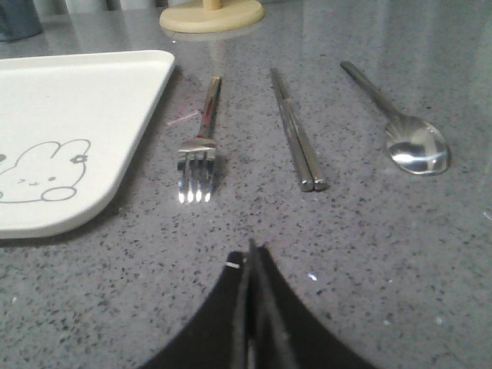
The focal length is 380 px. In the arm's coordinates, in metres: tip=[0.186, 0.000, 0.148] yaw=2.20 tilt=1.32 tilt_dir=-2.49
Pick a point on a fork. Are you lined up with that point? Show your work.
Fork: pixel (199, 150)
Spot straight below the gripper: (265, 354)
Offset right in the picture ≈ -0.033 m
Offset up in the picture ≈ 0.123 m
Picture right, in the arm's axes = (cos(yaw), sin(yaw)) = (cos(2.20), sin(2.20)) = (-0.589, 0.808)
Picture up, in the arm's axes = (-sin(yaw), cos(yaw)) = (-0.808, -0.589)
Move = offset right × picture right + offset up × picture up = -0.033 × (-0.589, 0.808) + 0.123 × (-0.808, -0.589) = (-0.080, -0.099) m
New position = tip + move = (0.186, 0.000) + (-0.080, -0.099) = (0.106, -0.099) m
Length of the move = √((-0.080)² + (-0.099)²) = 0.127 m
Lined up (within 0.02 m)? 0.127 ≥ 0.02, so no
